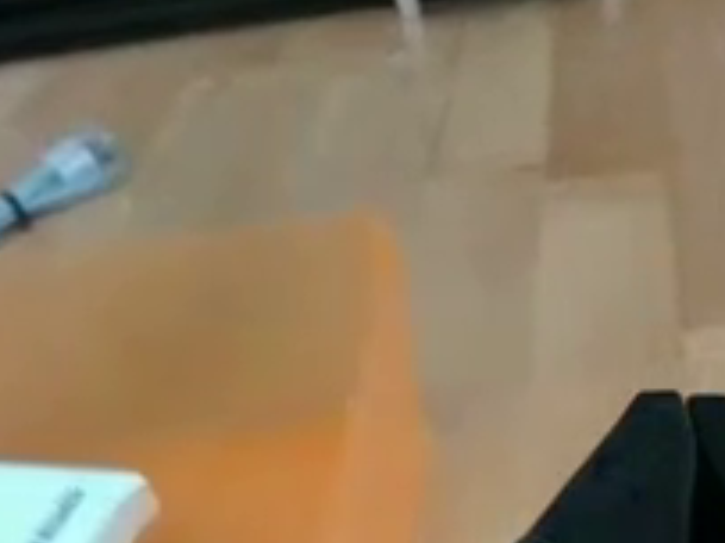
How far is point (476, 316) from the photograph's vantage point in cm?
38.7

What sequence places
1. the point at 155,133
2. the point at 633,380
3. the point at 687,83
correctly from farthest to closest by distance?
the point at 155,133 → the point at 687,83 → the point at 633,380

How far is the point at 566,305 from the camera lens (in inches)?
14.97

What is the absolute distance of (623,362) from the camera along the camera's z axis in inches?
13.75

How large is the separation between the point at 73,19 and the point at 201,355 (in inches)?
15.15

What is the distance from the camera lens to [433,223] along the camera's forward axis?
44.1 cm

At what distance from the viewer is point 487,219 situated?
17.09 inches

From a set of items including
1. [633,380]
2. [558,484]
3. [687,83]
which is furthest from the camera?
[687,83]

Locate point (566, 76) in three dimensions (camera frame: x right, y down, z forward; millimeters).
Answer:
(93, -88, 516)

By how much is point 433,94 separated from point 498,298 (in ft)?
0.546

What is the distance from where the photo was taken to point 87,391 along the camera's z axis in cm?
37.7

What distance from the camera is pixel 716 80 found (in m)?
0.479

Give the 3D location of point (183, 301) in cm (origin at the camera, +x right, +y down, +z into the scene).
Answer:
(-5.1, 0.9, 35.5)

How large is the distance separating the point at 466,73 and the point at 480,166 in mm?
88

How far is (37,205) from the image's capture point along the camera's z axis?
52.0 cm

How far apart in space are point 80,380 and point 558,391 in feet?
0.486

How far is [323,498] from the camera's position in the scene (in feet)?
1.101

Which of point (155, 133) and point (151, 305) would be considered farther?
point (155, 133)

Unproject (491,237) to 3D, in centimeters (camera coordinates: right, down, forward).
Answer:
(4.8, -1.3, 42.4)

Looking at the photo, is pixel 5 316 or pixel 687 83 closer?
pixel 5 316

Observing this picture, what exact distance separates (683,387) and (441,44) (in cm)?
28.8

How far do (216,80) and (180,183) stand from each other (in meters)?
0.104
